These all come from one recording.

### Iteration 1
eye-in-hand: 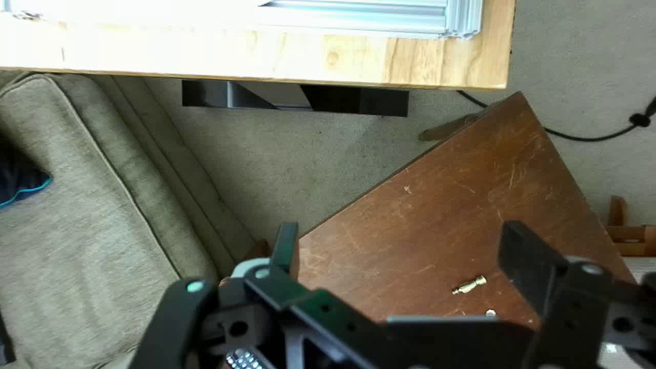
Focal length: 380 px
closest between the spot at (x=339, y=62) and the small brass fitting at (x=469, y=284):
The spot at (x=339, y=62)

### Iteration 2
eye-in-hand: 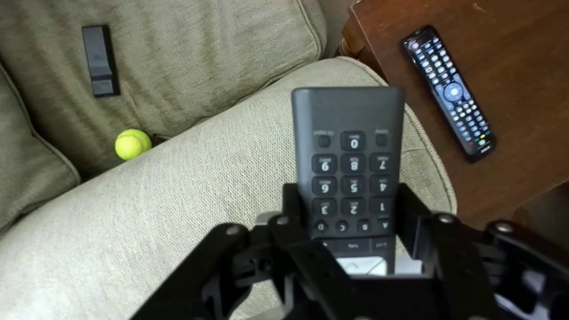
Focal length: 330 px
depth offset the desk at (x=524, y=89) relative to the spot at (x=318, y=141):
32.8 cm
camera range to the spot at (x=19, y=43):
57.4 cm

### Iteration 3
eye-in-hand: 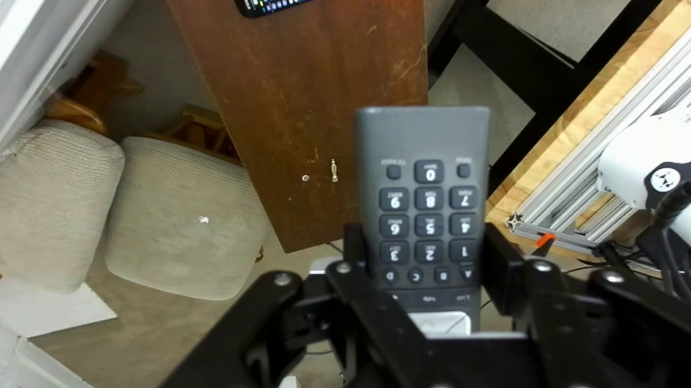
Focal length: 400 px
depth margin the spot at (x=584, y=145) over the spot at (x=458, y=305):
56.6 cm
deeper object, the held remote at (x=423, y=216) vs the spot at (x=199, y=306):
The spot at (x=199, y=306)

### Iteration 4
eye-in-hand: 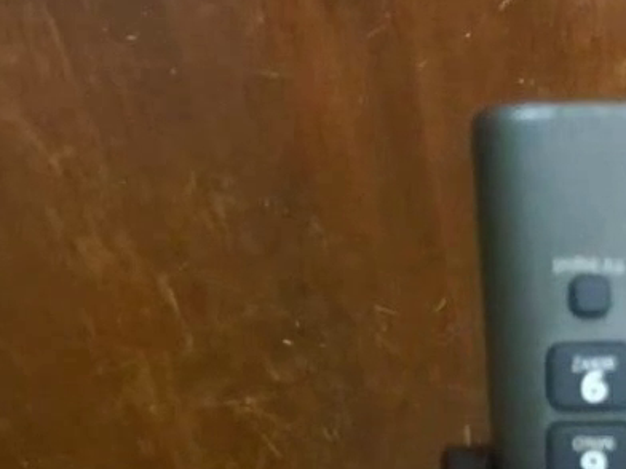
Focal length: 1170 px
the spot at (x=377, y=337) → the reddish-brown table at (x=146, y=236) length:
12.3 cm
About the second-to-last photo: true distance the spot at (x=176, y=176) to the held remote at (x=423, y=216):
99.1 cm
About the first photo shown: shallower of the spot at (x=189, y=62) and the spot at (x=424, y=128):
The spot at (x=189, y=62)
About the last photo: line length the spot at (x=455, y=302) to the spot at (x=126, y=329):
15.6 cm
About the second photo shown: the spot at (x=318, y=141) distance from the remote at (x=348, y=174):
2.1 cm
